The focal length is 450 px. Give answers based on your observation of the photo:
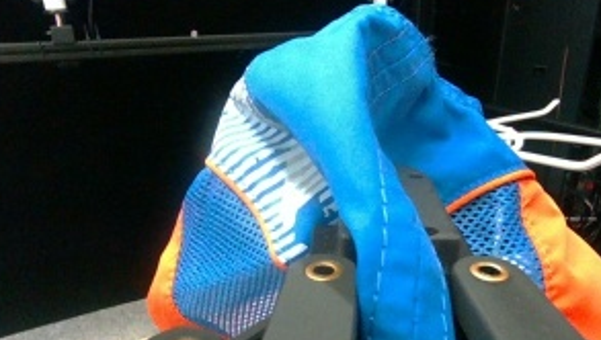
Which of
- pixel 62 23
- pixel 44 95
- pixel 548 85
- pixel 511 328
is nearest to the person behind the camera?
pixel 511 328

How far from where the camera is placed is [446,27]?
1.81 meters

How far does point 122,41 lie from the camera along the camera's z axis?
1174mm

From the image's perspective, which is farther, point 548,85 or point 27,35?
point 548,85

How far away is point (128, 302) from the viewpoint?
1565 millimetres

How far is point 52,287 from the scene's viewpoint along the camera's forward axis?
145.1 centimetres

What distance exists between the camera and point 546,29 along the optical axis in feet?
5.06

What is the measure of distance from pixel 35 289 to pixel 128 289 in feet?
0.87

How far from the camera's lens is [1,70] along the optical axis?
1.18m

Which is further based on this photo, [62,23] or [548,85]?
[548,85]

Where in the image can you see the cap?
(353, 109)

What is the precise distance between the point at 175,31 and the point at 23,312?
994mm

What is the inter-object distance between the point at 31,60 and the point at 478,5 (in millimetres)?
1490

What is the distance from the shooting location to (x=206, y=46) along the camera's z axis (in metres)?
1.27

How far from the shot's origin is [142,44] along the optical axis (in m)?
1.20

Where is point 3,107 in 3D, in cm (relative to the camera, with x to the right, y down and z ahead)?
(-76.6, -16.1, 121.6)

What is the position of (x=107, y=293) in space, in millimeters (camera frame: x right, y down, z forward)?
(-639, 416, 1527)
